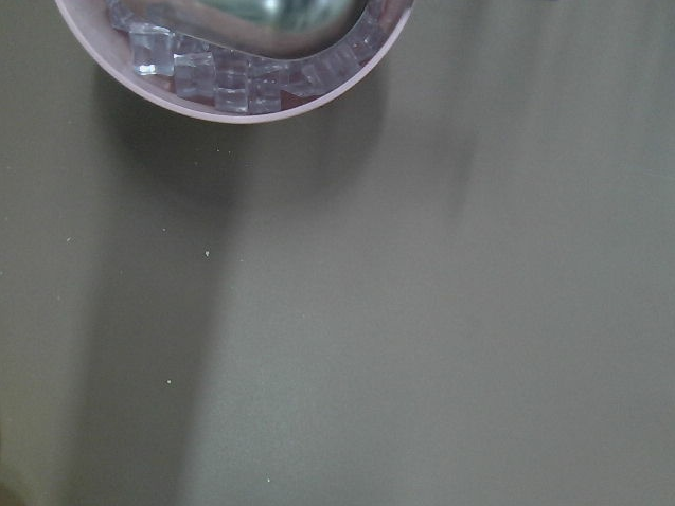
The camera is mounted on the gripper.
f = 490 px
**Question:** point x=382, y=34 vs point x=456, y=206, which is further away
**Answer:** Point x=456, y=206

**Question:** What's the camera's distance to point x=73, y=191? A rough figure will do. Spell it out.
**Answer:** Thirty-five centimetres

**Question:** Point x=537, y=484: more than 16 centimetres from the lens or not?
**Answer:** Yes

**Question:** Is the camera more than 19 centimetres away from point x=246, y=472?
**Answer:** Yes

**Question:** Can you measure point x=456, y=206 to point x=537, y=484? A rough figure will do. Spell it out.
**Answer:** Twenty-two centimetres

**Question:** From the camera, how far is point x=274, y=444? A rough figure will do. Spell it out.
**Answer:** Thirty-seven centimetres

